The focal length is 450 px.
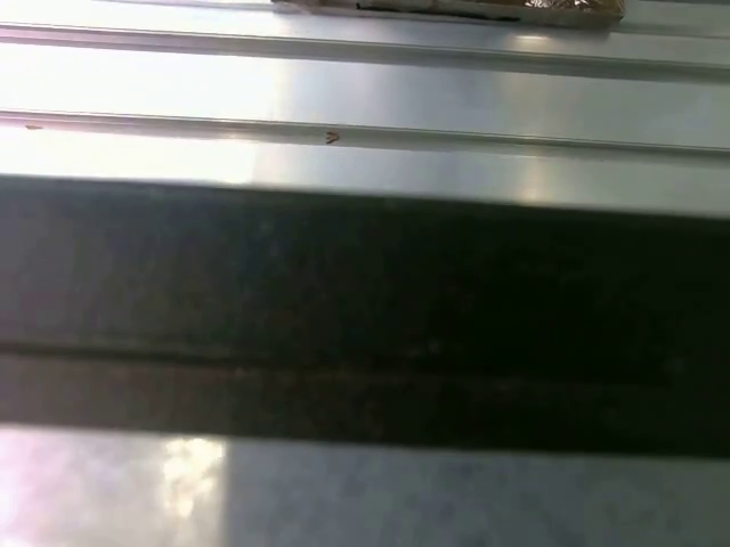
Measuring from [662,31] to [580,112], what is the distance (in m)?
0.056

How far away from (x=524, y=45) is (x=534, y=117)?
35mm

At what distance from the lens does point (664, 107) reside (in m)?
0.204

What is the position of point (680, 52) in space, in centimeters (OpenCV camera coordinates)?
(14.6, -10.4, 20.6)

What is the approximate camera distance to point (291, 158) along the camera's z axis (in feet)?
0.654

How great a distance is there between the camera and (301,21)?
20.4 centimetres

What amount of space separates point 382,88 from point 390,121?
0.052ft

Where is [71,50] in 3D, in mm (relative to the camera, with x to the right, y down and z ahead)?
(-130, -102, 200)

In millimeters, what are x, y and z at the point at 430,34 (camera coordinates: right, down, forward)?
(31, -112, 205)

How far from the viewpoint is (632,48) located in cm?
20.6

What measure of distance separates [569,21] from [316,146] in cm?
12.8

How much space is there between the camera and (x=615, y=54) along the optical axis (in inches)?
8.10

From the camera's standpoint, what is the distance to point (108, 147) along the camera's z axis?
0.648ft

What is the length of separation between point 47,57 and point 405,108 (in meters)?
0.162

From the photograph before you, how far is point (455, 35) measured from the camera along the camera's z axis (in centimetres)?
20.5

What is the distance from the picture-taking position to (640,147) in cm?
20.2

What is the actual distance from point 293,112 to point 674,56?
0.177 metres

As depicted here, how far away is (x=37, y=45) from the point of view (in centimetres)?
20.0
